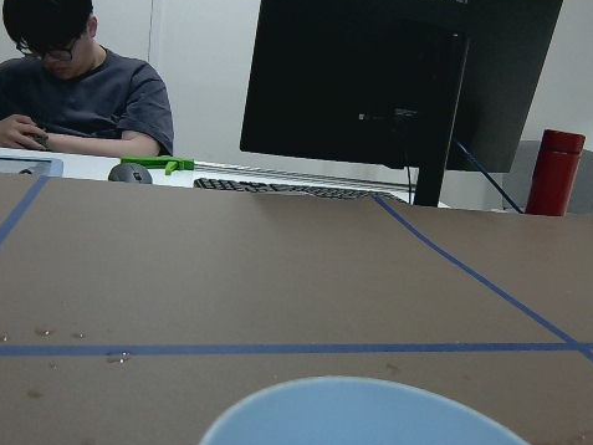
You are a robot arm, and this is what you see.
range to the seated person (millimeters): 1530
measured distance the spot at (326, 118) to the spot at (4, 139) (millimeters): 943
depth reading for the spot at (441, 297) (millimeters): 455
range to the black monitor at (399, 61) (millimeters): 866
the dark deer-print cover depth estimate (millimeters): Not in view
